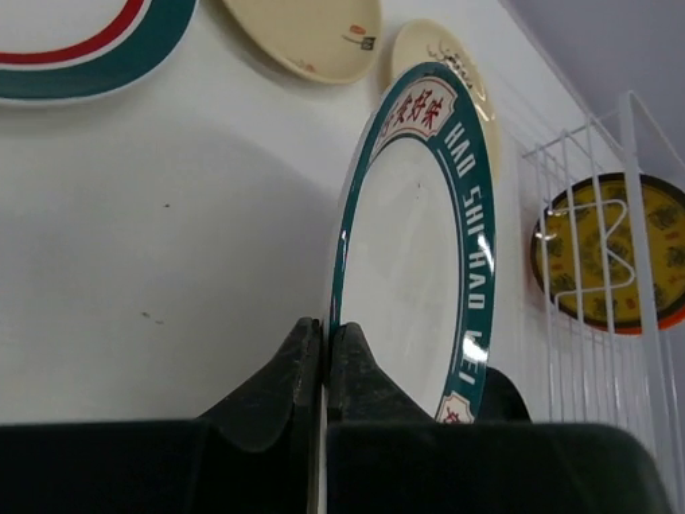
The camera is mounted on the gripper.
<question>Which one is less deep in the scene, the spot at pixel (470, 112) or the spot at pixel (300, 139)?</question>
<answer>spot at pixel (470, 112)</answer>
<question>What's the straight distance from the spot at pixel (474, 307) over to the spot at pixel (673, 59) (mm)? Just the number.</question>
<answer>599</answer>
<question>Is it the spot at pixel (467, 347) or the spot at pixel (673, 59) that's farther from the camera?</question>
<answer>spot at pixel (673, 59)</answer>
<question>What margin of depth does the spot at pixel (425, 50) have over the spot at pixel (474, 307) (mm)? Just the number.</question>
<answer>163</answer>
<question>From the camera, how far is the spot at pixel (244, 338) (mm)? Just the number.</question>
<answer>258</answer>
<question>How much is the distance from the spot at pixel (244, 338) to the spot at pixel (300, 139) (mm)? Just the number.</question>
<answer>125</answer>
